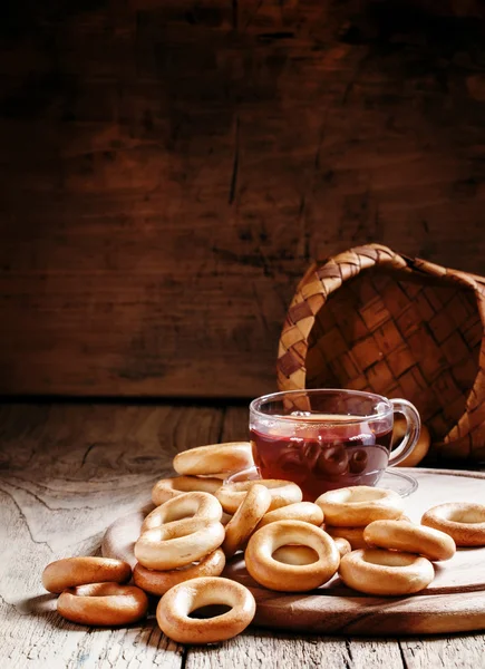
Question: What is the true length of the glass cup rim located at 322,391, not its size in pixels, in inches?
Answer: Tip to tip, the glass cup rim located at 322,391 measures about 3.9 inches.

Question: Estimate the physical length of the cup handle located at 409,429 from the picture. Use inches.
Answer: The real-world length of the cup handle located at 409,429 comes to approximately 1.7 inches.

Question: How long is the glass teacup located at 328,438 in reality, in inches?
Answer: The longest visible dimension of the glass teacup located at 328,438 is 4.3 inches.

